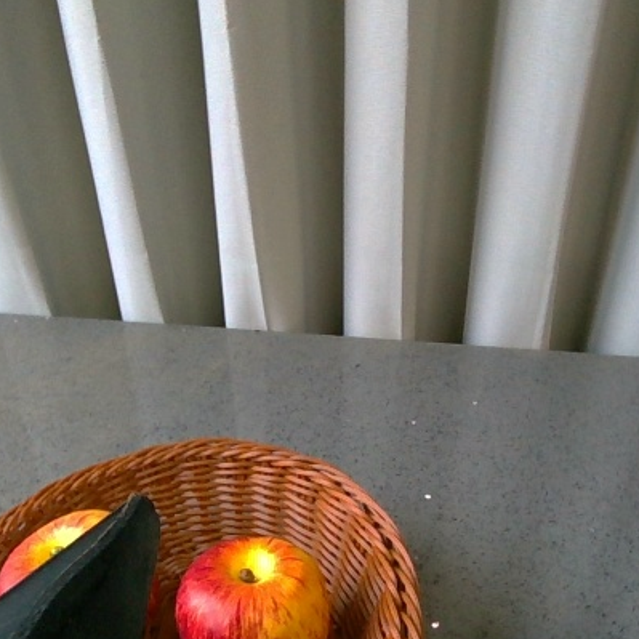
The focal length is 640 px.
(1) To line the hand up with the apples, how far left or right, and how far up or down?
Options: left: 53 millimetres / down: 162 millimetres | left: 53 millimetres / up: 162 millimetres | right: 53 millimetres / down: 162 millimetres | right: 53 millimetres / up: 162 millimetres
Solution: left: 53 millimetres / down: 162 millimetres
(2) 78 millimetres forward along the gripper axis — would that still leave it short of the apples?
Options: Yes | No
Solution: Yes
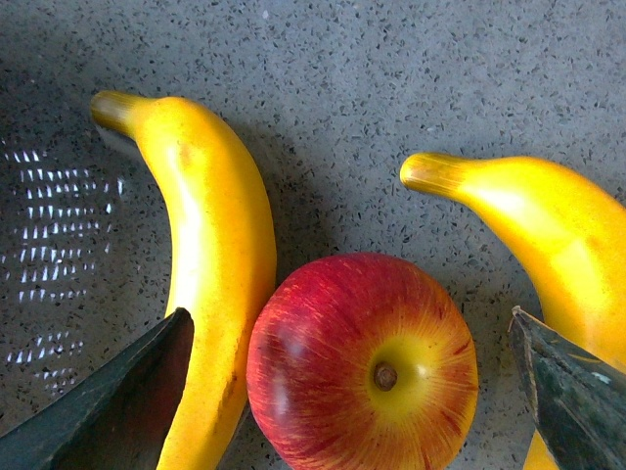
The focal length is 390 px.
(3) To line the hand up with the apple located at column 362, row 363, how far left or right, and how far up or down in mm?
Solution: Right: 4 millimetres / down: 11 millimetres
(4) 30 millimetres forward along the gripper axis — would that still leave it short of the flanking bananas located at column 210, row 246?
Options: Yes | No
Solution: Yes
